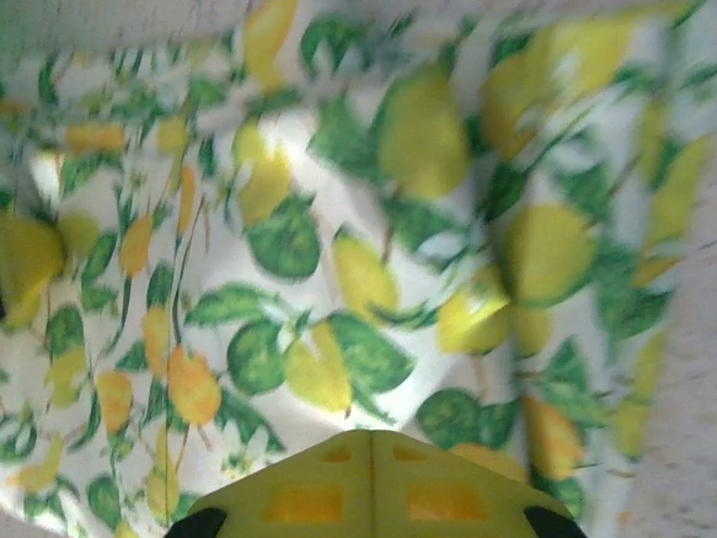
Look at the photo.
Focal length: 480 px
Is the spot at column 497, row 500 nearer than 4 centimeters to the camera or not?
1. No 2. Yes
Answer: 1. No
Check whether the spot at column 160, row 525 lies at a greater depth than the spot at column 234, row 184.
1. No 2. Yes
Answer: 2. Yes
What's the range from the camera to the spot at column 535, row 360?
1. 11.1 centimeters 2. 21.3 centimeters
Answer: 1. 11.1 centimeters
Measured from the camera, is the spot at column 114, row 122 farther than the spot at column 668, row 427?
1. Yes 2. No
Answer: 1. Yes
